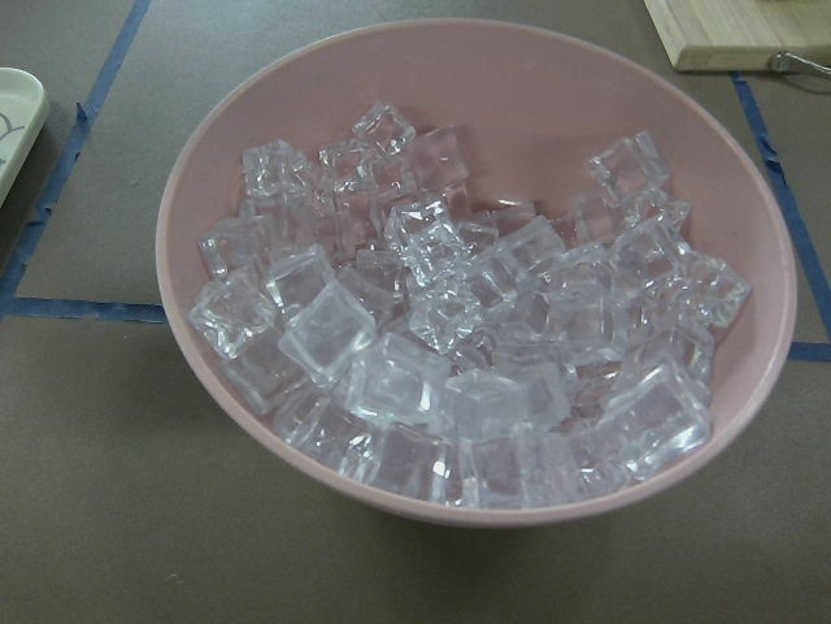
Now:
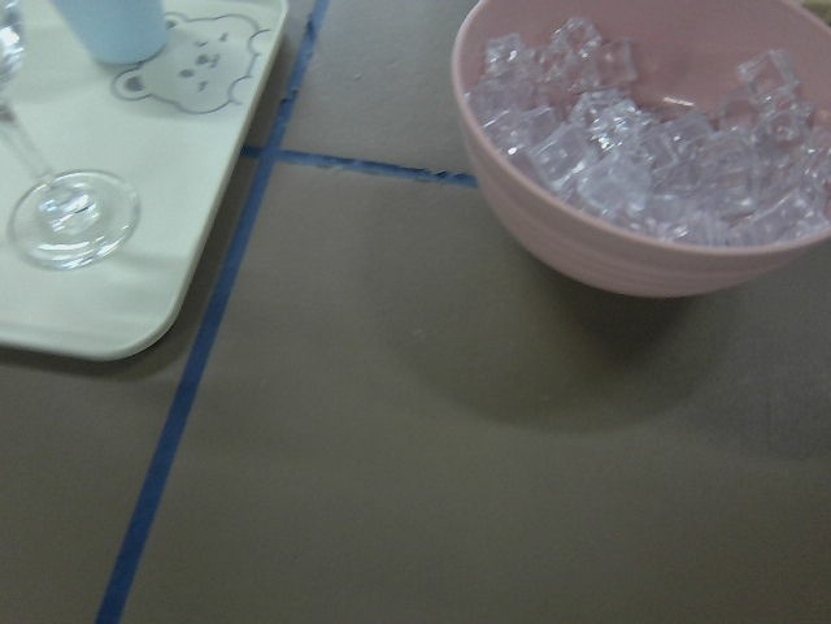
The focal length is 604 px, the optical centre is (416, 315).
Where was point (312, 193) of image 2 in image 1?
[50, 358]
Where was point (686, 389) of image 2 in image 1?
[554, 617]
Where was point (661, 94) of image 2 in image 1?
[504, 190]
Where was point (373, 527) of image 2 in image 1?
out of view
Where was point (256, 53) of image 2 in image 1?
[1, 162]
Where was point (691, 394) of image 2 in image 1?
out of view
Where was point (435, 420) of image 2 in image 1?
out of view
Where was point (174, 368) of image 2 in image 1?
out of view
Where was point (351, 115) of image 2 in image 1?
[119, 237]
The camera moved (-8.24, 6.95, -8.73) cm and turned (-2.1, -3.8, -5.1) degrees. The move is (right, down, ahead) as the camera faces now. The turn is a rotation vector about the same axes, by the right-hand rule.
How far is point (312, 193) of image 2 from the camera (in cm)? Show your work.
In image 1: (50, 358)
Lens distortion: small
Corrected for the turn = (50, 358) rotated by (2.1, 3.8, 5.1) degrees = (102, 305)
Disparity in x = 102 - 312 = -210 px
Pixels from centre = 102 - 416 = -314 px
Depth = (focal length * move right - pixels from centre * move ahead) / disparity = (604 * (-8.24) - (-314) * (-8.73)) / (-210) = (-4976.96 - 2741.22) / (-210) = -7718.18 / (-210) = 36.8 cm
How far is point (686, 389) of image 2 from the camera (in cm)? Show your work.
In image 1: (554, 617)
Lens distortion: small
Corrected for the turn = (554, 617) rotated by (2.1, 3.8, 5.1) degrees = (567, 607)
Disparity in y = 607 - 389 = 218 px
Pixels from centre = 607 - 315 = 292 px
Depth = (focal length * move down - pixels from centre * move ahead) / disparity = (604 * 6.95 - 292 * (-8.73)) / 218 = (4197.8 - (-2549.16)) / 218 = 6746.96 / 218 = 30.9 cm
